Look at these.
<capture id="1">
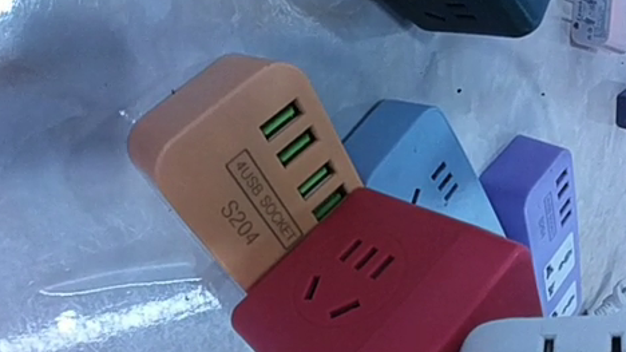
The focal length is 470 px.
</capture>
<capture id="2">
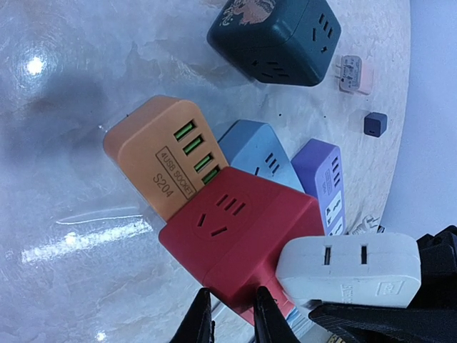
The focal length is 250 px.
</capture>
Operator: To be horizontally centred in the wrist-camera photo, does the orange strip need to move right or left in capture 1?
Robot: right
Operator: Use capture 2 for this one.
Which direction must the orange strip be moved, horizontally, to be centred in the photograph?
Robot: right
